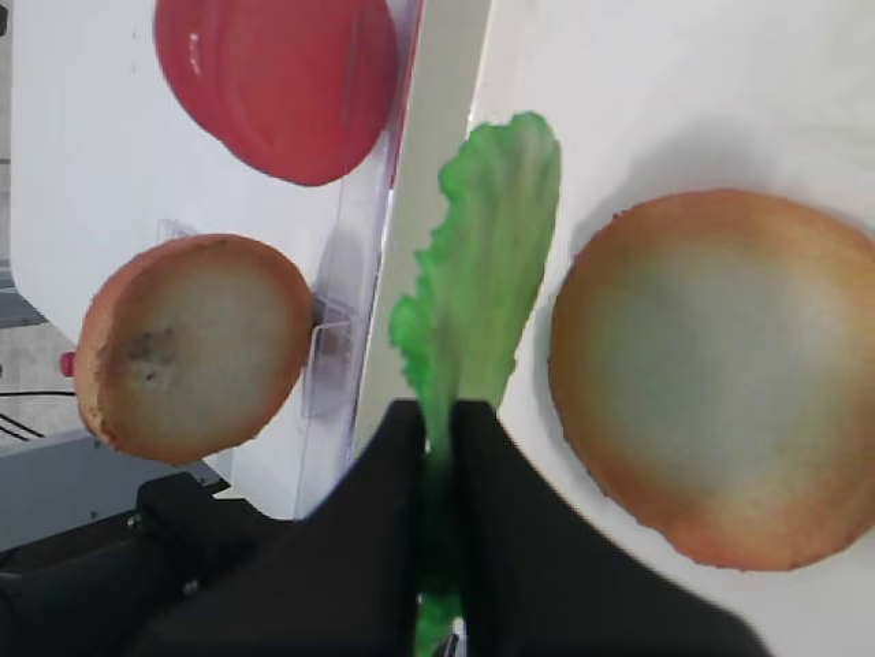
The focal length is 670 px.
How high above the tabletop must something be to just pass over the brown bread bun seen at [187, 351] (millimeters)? 98 mm.
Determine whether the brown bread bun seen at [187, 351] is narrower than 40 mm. Nope.
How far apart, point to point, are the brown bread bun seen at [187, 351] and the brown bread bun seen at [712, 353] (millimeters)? 184 mm.
